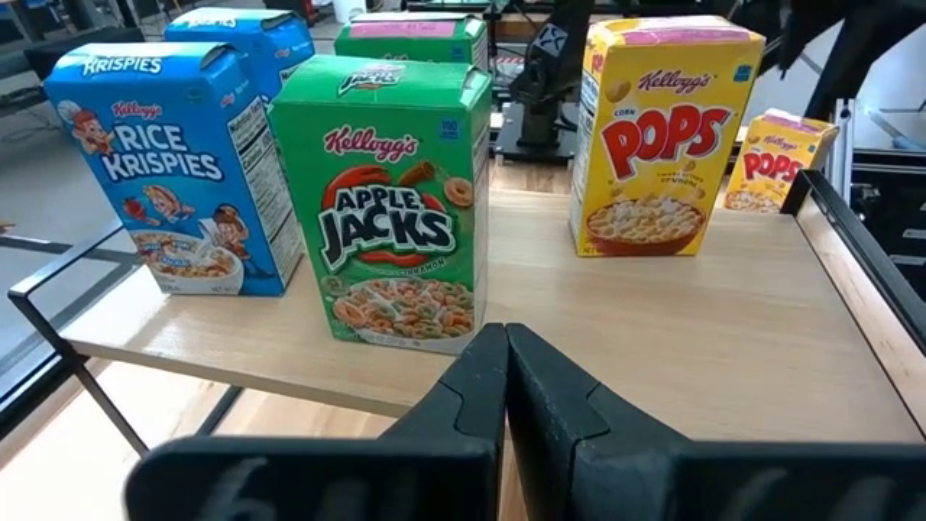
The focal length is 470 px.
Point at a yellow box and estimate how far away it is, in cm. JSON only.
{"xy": [670, 67], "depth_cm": 21.6}
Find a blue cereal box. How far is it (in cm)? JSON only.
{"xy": [155, 102], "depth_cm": 19.4}
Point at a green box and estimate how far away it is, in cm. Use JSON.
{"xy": [381, 122], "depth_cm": 16.1}
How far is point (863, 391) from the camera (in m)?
0.207
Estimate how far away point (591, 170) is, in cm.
25.2
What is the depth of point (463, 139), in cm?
16.2
